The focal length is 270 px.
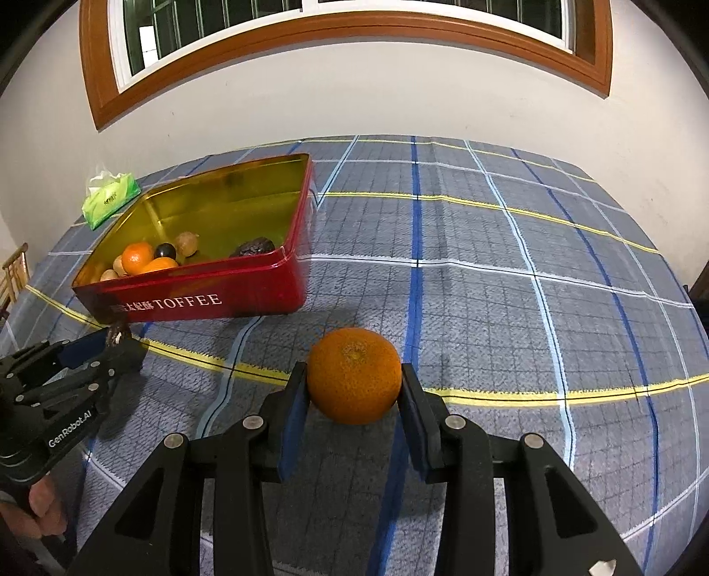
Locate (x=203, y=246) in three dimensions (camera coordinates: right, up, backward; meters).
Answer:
(-0.153, 0.055, -0.245)

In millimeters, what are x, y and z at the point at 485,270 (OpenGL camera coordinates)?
(104, 24, -199)

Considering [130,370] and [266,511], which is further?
[130,370]

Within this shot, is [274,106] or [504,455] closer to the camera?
[504,455]

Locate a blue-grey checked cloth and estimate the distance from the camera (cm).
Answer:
(509,275), 19.5 cm

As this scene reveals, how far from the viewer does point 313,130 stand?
55.5 centimetres

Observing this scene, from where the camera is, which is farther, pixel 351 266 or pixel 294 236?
pixel 351 266

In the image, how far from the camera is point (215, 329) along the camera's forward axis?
0.577 feet

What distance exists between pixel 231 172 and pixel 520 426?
351mm

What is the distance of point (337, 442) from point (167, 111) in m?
0.865

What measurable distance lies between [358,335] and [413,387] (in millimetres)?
30

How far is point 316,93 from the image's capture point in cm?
48.5

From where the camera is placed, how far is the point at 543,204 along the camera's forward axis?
0.275 metres

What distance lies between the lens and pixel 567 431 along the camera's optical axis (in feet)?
0.364

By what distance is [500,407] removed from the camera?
0.129 meters

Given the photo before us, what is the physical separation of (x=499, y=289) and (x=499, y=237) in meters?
0.072

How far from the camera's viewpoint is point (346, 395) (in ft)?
0.315

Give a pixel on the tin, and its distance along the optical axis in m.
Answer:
[199, 301], 0.168 m

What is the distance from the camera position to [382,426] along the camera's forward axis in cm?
13.0
